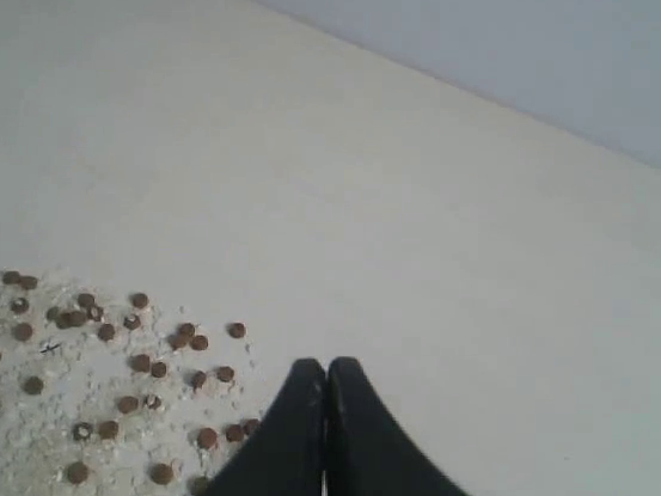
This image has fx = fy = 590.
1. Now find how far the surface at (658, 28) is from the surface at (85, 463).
44.3cm
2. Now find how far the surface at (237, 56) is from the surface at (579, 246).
30.4cm
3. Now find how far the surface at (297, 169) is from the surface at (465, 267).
13.0cm
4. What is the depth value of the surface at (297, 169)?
40.1cm
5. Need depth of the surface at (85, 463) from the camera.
24.5cm
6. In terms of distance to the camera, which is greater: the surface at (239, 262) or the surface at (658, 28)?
The surface at (658, 28)
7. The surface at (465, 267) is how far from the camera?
36.3cm
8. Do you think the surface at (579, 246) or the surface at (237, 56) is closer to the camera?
The surface at (579, 246)
